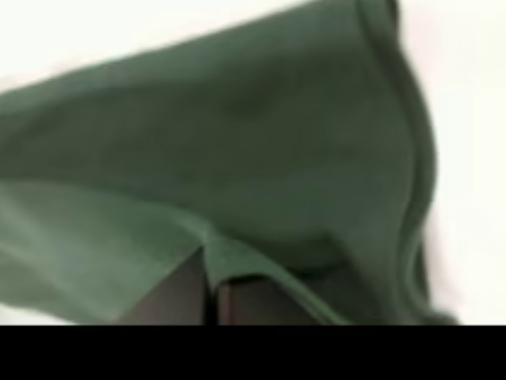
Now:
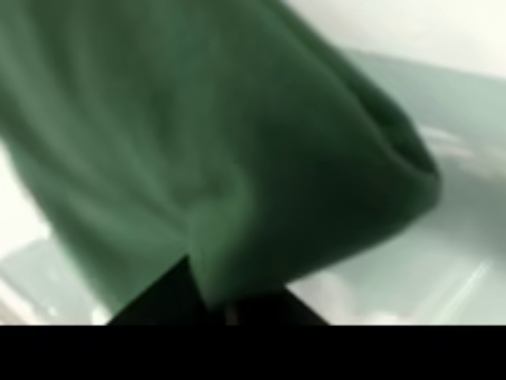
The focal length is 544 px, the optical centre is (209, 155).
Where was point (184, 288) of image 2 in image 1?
on the gripper
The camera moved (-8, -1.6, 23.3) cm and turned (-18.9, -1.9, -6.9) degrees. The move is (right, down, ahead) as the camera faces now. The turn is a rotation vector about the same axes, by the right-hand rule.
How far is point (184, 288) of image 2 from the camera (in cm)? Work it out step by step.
Match in image 1: it moves with the camera, so can't triangulate
Depth ≈ 15.2 cm
